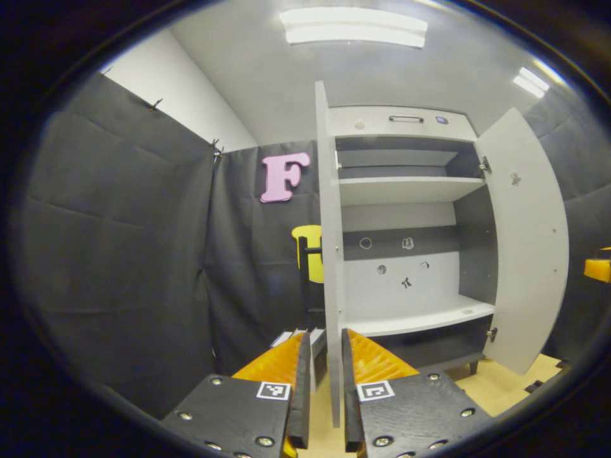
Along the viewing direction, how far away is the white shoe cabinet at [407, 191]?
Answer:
approx. 0.345 metres
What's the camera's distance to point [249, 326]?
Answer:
approx. 0.621 metres
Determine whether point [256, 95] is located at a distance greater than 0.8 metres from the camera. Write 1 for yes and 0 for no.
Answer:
1
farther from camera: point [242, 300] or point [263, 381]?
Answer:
point [242, 300]
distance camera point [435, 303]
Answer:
approx. 0.386 metres
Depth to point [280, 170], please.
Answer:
approx. 0.668 metres
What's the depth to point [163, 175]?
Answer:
approx. 0.588 metres
